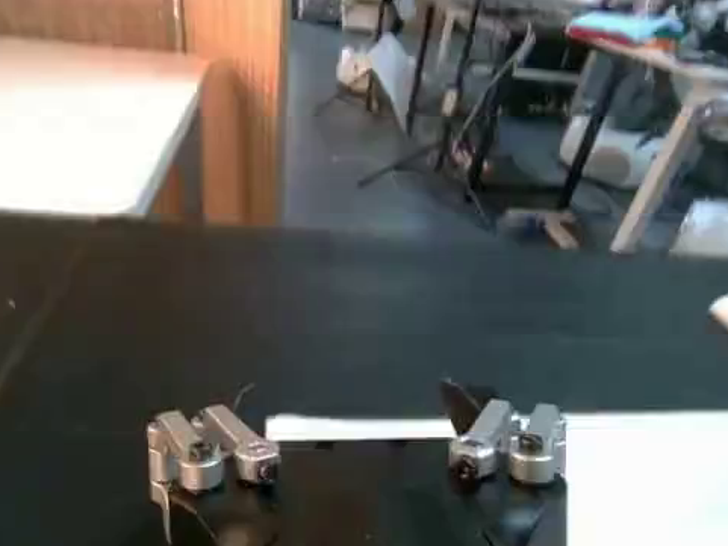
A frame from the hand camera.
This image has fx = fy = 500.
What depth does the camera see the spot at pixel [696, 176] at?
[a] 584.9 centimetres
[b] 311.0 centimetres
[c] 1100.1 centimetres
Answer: [b]
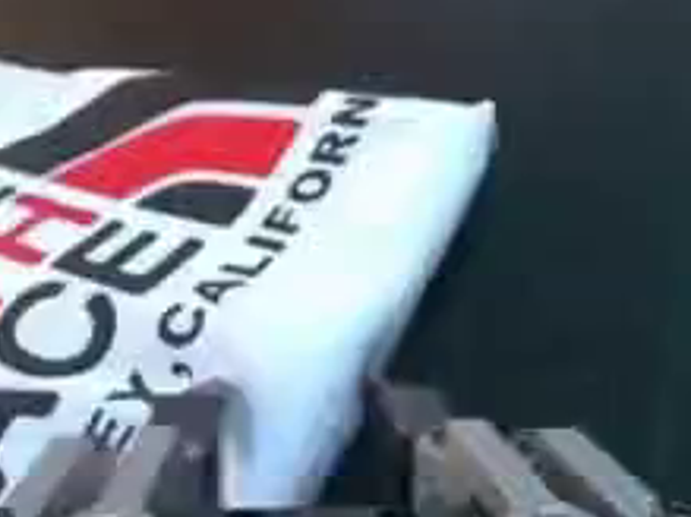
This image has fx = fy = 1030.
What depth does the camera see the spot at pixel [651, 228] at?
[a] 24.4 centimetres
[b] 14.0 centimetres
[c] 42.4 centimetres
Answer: [a]
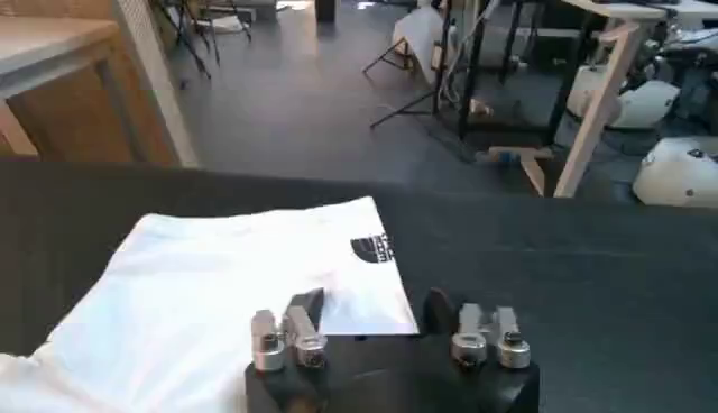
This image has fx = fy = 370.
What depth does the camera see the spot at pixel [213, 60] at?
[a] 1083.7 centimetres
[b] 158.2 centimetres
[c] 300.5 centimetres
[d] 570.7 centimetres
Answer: [c]
